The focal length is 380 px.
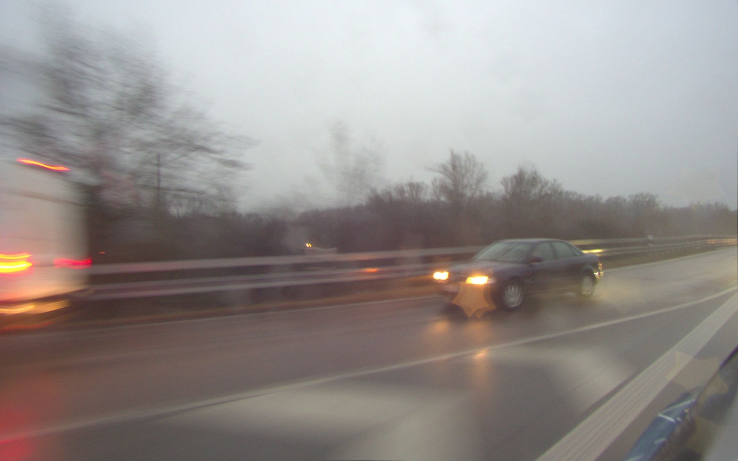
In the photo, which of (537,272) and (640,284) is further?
(640,284)

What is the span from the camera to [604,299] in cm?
834

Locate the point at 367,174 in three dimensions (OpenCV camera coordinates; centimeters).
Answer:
(20, -269, 2093)

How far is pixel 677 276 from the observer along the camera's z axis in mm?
12450

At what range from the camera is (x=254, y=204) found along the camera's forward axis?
14.0 meters

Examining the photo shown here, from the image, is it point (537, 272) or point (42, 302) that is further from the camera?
point (537, 272)

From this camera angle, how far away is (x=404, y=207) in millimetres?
17219

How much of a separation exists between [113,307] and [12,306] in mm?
7362

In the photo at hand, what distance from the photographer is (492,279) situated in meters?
7.58

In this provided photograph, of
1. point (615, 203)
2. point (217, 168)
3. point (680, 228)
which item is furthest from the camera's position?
point (615, 203)

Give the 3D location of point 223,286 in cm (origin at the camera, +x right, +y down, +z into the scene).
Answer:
(-332, 137, 899)

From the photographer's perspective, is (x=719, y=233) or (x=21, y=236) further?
(x=719, y=233)

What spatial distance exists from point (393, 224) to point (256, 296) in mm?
5935

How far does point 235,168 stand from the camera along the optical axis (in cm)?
1575

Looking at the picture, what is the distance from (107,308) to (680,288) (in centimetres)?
1582

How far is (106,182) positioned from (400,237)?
12.3 m

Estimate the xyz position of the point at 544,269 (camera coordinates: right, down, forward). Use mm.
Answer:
(3775, 869, 7964)

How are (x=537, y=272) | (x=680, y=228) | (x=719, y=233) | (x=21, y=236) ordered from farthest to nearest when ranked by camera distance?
(x=680, y=228) → (x=719, y=233) → (x=537, y=272) → (x=21, y=236)

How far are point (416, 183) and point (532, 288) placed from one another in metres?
69.6

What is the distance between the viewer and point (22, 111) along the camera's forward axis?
1150 cm

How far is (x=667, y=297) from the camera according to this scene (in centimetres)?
861

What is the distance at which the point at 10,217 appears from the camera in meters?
4.97

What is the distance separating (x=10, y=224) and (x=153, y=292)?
3.83 metres
